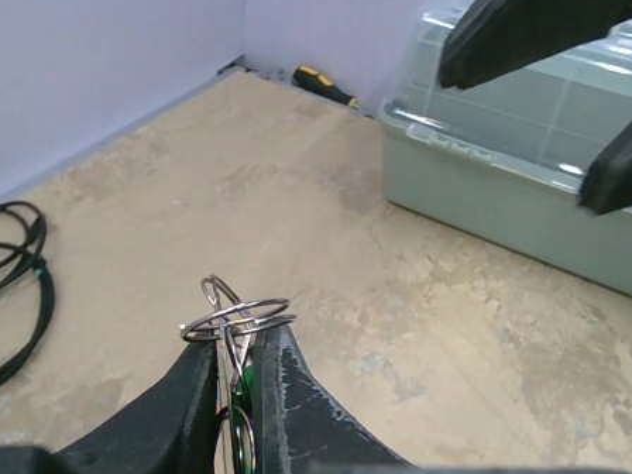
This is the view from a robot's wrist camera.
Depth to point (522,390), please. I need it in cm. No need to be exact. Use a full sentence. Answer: Point (522,390) has a depth from the camera of 50 centimetres.
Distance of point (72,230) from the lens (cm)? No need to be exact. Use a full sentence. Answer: Point (72,230) has a depth from the camera of 61 centimetres.
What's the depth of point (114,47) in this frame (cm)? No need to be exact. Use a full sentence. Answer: The camera is separated from point (114,47) by 73 centimetres.
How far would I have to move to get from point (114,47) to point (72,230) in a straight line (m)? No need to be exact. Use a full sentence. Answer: The actual distance between point (114,47) and point (72,230) is close to 0.26 metres.
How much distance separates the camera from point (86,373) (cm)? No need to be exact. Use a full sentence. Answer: Seen from the camera, point (86,373) lies at a depth of 48 centimetres.
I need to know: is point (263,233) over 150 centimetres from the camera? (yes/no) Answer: no
